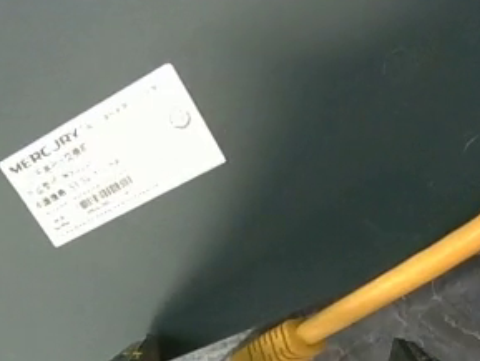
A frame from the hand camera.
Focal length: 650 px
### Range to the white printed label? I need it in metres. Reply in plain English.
The camera is 0.132 m from the white printed label.

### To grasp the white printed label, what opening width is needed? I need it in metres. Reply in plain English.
It measures about 0.021 m.

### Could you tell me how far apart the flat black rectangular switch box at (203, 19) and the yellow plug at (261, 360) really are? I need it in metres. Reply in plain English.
Close to 0.074 m.

